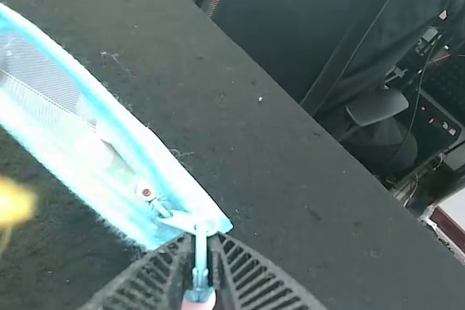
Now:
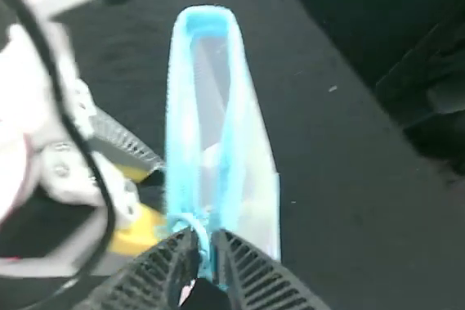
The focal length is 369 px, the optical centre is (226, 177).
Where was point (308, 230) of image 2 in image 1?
[258, 235]
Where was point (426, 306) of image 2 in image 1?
[386, 300]
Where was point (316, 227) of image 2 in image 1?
[266, 232]
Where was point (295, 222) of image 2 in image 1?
[243, 228]
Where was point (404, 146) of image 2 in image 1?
[337, 148]
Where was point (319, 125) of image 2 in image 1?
[254, 132]
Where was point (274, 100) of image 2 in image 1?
[205, 110]
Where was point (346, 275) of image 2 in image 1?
[303, 278]
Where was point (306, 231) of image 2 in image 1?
[255, 236]
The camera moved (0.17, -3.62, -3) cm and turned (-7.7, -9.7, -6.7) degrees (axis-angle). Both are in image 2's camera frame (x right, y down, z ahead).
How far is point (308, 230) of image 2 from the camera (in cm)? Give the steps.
Match in image 1: (258, 235)
Lens distortion: small
Without the rotation = (258, 235) rotated by (7.7, 9.7, 6.7) degrees = (317, 193)
Shift in y = 193 - 230 = -37 px
Pixels from centre = 193 - 177 = 16 px
Depth = (focal length * move down - pixels from centre * move ahead) / shift = (369 * (-3.62) - 16 * (-3)) / (-37) = (-1335.78 - (-48)) / (-37) = -1287.78 / (-37) = 34.8 cm
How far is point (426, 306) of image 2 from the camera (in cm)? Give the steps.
Match in image 1: (386, 300)
Lens distortion: small
Without the rotation = (386, 300) rotated by (7.7, 9.7, 6.7) degrees = (444, 277)
Shift in y = 277 - 306 = -29 px
Pixels from centre = 277 - 177 = 100 px
Depth = (focal length * move down - pixels from centre * move ahead) / shift = (369 * (-3.62) - 100 * (-3)) / (-29) = (-1335.78 - (-300)) / (-29) = -1035.78 / (-29) = 35.7 cm
